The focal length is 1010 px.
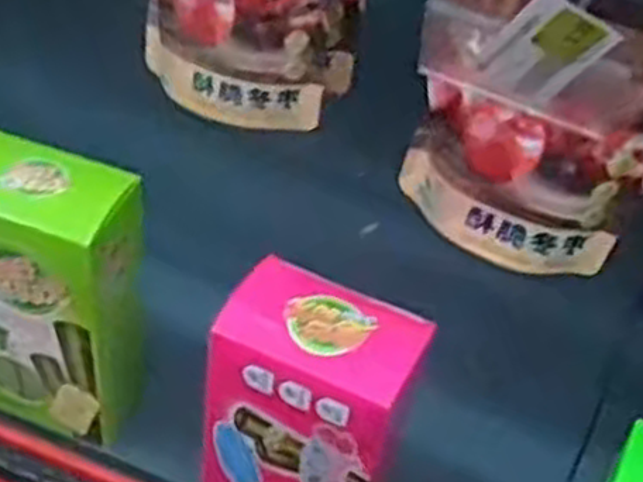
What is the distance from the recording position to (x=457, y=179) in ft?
2.061

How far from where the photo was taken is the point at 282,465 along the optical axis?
2.142 ft

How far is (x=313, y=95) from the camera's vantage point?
69.5 centimetres

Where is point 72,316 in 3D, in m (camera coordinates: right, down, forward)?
(-0.175, 0.053, 0.700)

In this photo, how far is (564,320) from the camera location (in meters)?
0.943

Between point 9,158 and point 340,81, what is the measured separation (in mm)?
241

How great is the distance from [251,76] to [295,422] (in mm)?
234

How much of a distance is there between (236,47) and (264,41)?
0.020 metres

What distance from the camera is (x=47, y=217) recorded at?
0.659 meters

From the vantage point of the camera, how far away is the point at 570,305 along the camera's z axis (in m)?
0.940

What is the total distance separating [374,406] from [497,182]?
152 mm

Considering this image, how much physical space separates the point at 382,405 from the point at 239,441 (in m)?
0.122

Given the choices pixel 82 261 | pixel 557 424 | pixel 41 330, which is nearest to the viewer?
pixel 82 261

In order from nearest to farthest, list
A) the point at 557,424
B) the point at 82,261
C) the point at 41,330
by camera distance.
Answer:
the point at 82,261 → the point at 41,330 → the point at 557,424

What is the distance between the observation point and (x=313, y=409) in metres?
0.608

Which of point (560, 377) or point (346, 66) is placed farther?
point (560, 377)

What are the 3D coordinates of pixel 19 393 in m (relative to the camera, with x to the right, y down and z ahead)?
(-0.244, 0.123, 0.794)

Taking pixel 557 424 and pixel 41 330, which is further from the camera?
pixel 557 424

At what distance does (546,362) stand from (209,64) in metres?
0.449

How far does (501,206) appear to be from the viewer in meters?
0.619

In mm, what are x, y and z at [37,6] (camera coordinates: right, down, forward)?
(-256, -209, 920)

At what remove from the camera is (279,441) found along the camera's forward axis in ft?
2.107
